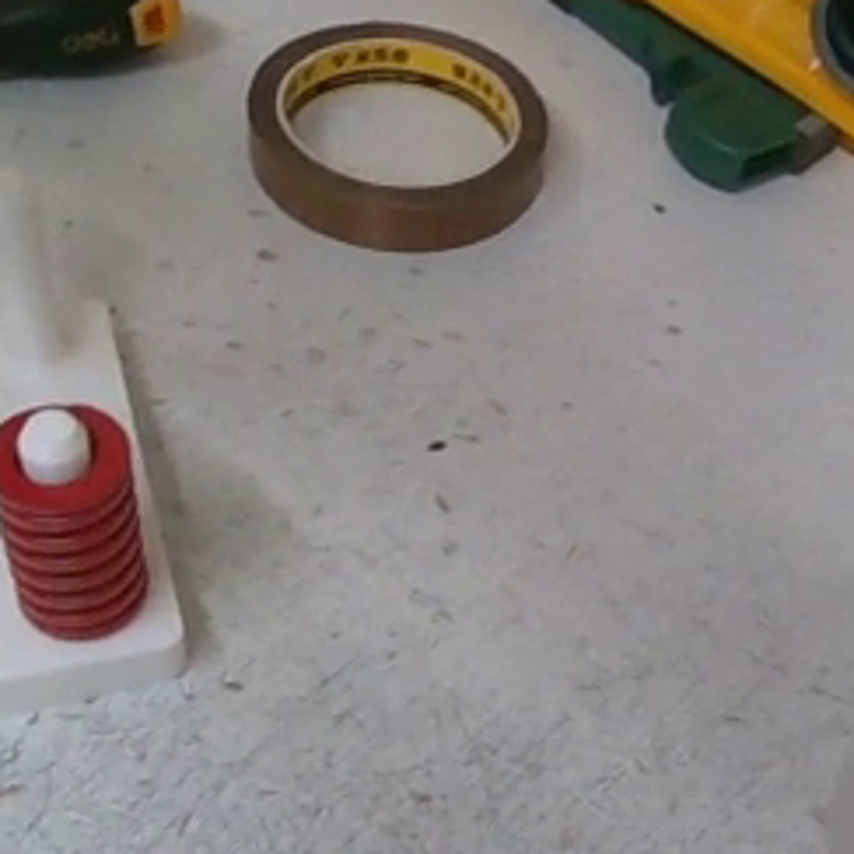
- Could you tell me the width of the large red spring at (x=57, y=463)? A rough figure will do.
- 0.03 m
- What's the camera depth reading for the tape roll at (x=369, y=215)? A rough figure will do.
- 0.42 m
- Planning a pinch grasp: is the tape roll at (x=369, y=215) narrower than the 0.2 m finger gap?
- yes
